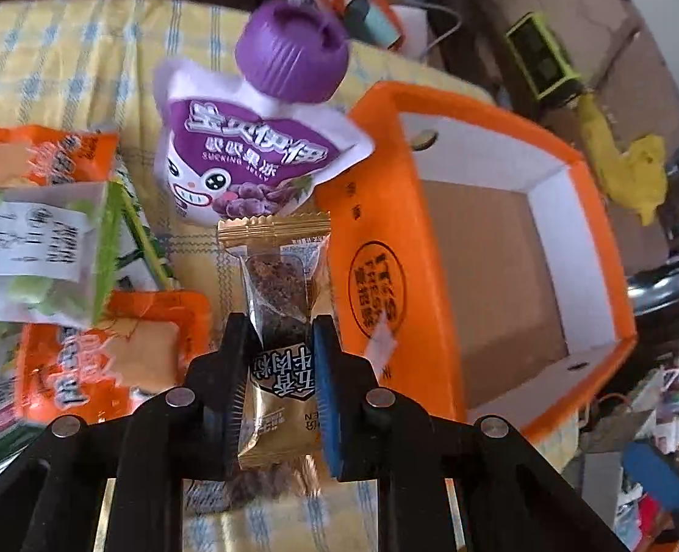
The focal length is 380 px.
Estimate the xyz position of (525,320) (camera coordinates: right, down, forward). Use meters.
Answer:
(0.153, 0.040, 0.281)

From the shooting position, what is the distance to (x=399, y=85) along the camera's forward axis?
163 millimetres

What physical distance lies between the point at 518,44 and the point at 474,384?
1.830ft

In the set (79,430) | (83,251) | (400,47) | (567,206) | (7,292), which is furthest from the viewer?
(400,47)

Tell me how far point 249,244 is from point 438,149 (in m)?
0.162

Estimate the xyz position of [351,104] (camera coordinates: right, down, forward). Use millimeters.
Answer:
(11, -121, 250)

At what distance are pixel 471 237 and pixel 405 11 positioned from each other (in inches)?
23.69

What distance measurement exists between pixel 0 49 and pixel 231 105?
0.190 meters

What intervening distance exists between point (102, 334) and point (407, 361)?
11.8 cm

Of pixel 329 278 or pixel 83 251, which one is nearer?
pixel 83 251

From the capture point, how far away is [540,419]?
6.50 inches

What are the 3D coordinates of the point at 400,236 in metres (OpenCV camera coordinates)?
(0.024, -0.015, 0.148)

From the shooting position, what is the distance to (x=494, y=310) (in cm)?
26.3

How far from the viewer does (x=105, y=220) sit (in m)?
0.124

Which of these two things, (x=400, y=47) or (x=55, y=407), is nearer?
(x=55, y=407)

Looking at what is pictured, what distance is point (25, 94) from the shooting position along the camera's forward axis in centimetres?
13.5

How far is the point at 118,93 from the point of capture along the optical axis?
0.539 ft

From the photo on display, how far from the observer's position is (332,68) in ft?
0.291

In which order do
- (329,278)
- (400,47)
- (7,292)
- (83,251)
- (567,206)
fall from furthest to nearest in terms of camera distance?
(400,47), (567,206), (329,278), (83,251), (7,292)

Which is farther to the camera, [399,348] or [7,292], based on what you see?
[399,348]

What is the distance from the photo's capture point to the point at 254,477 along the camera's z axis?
0.453 ft

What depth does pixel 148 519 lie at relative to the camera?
0.149ft

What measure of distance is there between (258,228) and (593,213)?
299 mm
